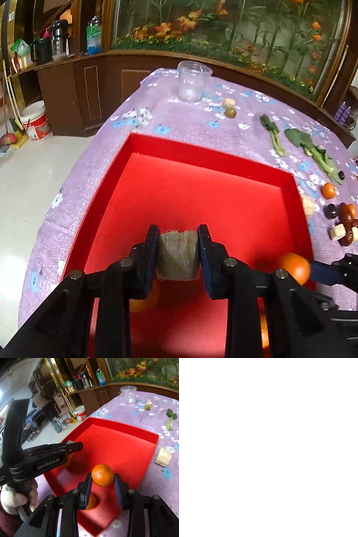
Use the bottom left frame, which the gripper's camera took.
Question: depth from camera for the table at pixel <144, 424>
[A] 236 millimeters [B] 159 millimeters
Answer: [A] 236 millimeters

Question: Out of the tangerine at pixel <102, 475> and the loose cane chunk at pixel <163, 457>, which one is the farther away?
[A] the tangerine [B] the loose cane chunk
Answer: [B] the loose cane chunk

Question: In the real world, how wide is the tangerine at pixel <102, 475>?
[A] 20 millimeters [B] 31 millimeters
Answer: [B] 31 millimeters

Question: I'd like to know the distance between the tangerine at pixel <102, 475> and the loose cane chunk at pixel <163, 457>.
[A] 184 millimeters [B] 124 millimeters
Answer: [B] 124 millimeters

